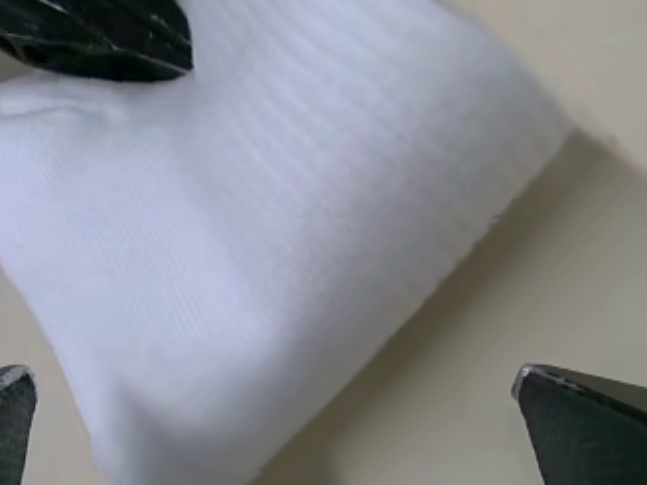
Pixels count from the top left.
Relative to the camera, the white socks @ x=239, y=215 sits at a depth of 124 mm.
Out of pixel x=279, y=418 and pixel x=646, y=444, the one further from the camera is pixel x=279, y=418.
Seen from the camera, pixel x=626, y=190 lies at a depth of 117 mm.
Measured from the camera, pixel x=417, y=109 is 109 mm away.
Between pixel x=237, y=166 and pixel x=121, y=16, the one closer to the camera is pixel x=237, y=166.
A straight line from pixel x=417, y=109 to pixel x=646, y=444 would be 52 mm long.
